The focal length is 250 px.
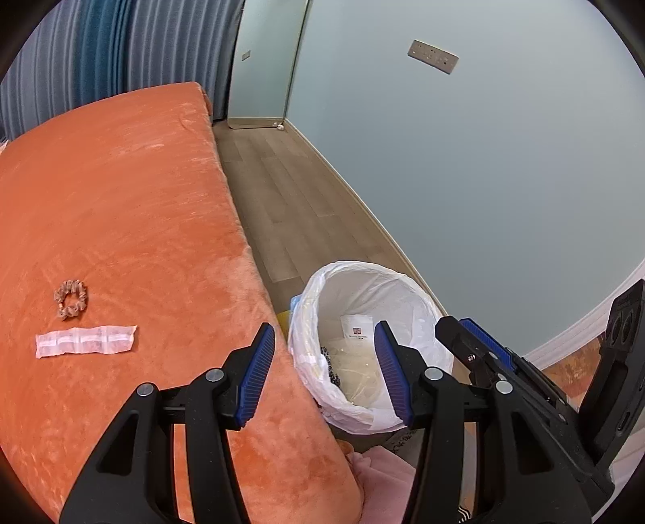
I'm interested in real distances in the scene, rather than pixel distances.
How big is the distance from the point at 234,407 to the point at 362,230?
1.254 meters

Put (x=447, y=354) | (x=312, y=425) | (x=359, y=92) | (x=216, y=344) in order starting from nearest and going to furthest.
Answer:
(x=312, y=425)
(x=216, y=344)
(x=447, y=354)
(x=359, y=92)

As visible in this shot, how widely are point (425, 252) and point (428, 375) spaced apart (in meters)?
1.062

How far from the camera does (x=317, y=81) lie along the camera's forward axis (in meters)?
1.360

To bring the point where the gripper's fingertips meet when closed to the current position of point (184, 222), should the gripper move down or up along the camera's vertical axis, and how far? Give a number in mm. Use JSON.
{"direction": "up", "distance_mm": 105}

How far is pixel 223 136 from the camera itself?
1548 mm

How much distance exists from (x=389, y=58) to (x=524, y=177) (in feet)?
2.713

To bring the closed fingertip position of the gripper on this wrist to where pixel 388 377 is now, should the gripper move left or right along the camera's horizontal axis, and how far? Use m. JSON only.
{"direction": "right", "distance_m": 0.028}

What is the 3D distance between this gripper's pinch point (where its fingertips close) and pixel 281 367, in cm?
20.2

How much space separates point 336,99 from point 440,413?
158.1 cm

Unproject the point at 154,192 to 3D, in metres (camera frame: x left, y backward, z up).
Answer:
(0.348, -0.410, 0.144)

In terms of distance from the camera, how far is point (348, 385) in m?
0.438

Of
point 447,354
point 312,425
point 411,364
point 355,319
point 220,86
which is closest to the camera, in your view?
point 411,364

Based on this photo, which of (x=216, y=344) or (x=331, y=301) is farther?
(x=331, y=301)

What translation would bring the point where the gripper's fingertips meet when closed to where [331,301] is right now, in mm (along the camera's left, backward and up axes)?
(-15, -309, -35)

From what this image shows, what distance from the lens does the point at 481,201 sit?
2.495 ft

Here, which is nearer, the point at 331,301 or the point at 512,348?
the point at 331,301

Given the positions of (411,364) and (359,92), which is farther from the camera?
(359,92)

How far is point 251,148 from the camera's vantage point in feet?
4.986

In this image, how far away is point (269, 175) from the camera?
136.7 centimetres

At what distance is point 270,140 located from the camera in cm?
165.7

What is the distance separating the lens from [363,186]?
128.7cm

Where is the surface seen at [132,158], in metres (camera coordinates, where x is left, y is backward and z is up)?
(0.494, -0.457, 0.268)

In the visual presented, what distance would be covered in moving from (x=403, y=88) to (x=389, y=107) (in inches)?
5.02

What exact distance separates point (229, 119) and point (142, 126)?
1.270m

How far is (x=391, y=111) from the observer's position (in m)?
0.978

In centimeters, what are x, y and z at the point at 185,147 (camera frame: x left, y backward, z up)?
(36.2, -53.0, 30.2)
